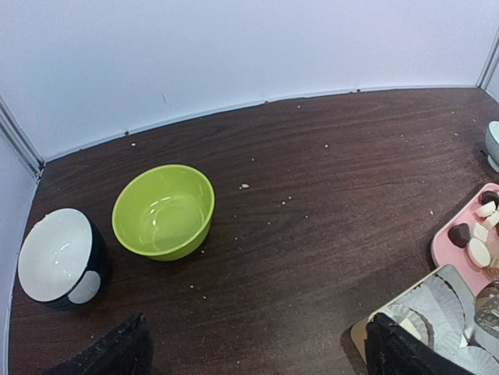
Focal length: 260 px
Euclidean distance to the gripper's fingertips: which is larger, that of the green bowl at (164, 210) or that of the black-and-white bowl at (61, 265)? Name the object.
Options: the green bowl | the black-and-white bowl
the black-and-white bowl
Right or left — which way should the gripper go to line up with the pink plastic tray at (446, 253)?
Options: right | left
right
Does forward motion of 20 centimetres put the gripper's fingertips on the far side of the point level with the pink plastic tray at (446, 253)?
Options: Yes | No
Yes
